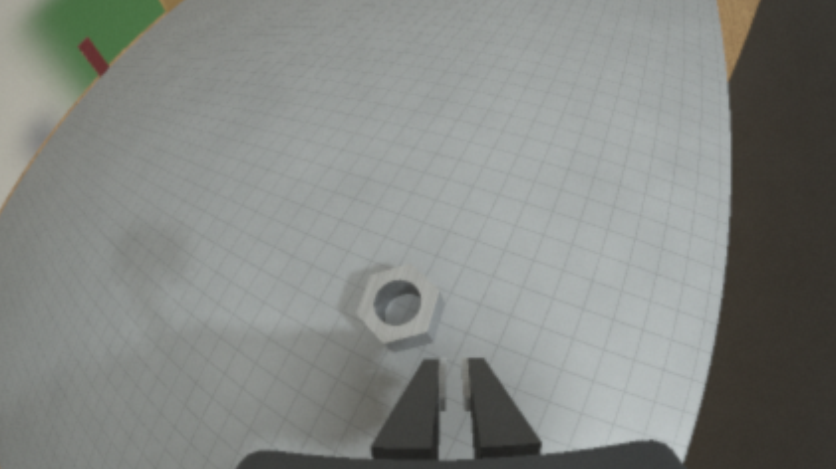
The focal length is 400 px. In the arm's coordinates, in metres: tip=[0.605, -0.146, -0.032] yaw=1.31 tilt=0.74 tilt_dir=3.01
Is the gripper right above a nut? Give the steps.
Nut: at (394, 289)
Spot straight below the gripper: (467, 385)
Error right in the image ≈ -0.036 m
Error up in the image ≈ 0.051 m
Image right, in the arm's axes = (cos(yaw), sin(yaw)) = (cos(1.31), sin(1.31)) = (0.258, 0.966)
Image up, in the arm's axes = (-sin(yaw), cos(yaw)) = (-0.966, 0.258)
Move = error right × image right + error up × image up = -0.036 × (0.258, 0.966) + 0.051 × (-0.966, 0.258) = (-0.059, -0.022) m
Target = tip + move = (0.605, -0.146) + (-0.059, -0.022) = (0.546, -0.168) m
Distance to move = √((-0.059)² + (-0.022)²) = 0.063 m
Lined up (within 0.02 m)? 0.063 ≥ 0.02, so no
